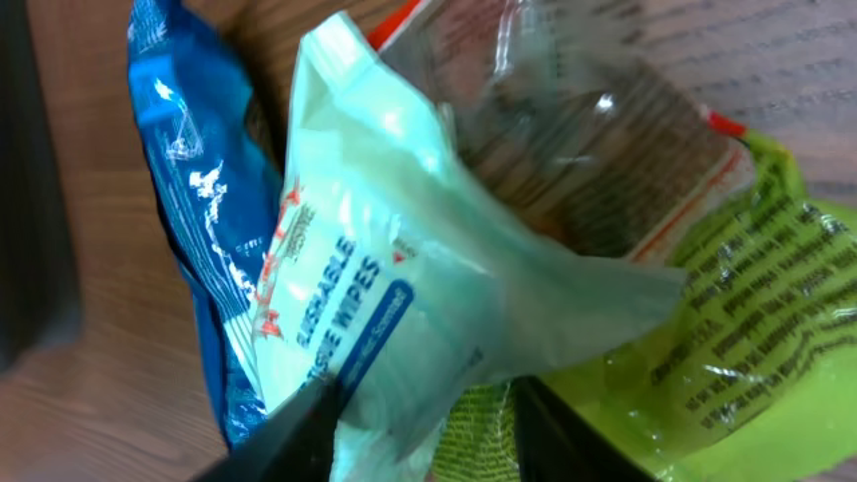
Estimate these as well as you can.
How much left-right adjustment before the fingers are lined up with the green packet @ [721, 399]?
The left-right offset of the green packet @ [721, 399] with respect to the end effector is 6.5 centimeters right.
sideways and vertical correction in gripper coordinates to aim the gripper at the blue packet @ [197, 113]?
Aligning the claw with the blue packet @ [197, 113] in the gripper frame takes 7.6 centimeters left and 4.9 centimeters up.
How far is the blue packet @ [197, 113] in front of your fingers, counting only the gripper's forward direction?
Ignoring sideways offset, the blue packet @ [197, 113] is ahead of the fingertips along the gripper's axis by 7.6 centimeters.
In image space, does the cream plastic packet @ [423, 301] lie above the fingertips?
Yes.
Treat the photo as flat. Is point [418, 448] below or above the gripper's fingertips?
Point [418, 448] appears below the gripper's fingertips in the photo.
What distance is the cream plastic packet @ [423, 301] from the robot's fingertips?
The separation between the fingertips and the cream plastic packet @ [423, 301] measures 3.0 centimeters.
